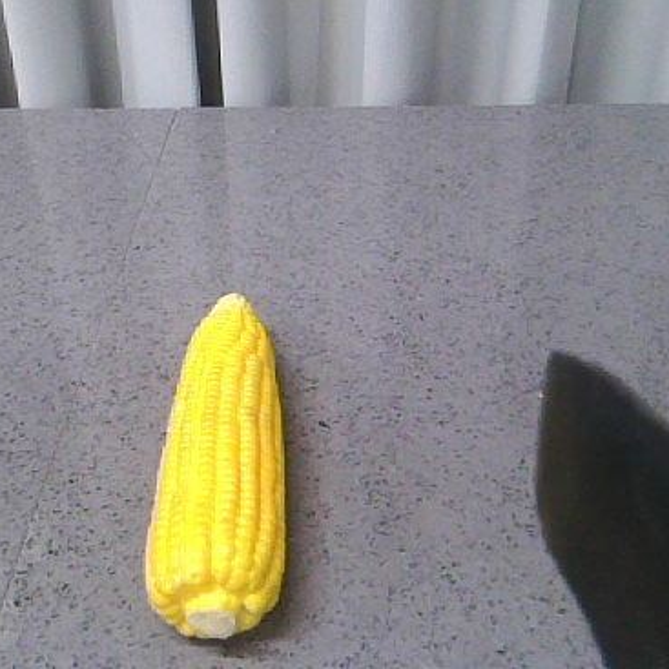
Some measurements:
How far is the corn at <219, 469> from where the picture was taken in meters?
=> 0.340 meters
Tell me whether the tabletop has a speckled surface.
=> Yes, it is speckled.
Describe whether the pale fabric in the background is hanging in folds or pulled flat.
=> The pale fabric is hanging in vertical folds.
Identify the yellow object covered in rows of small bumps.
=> It is an ear of corn.
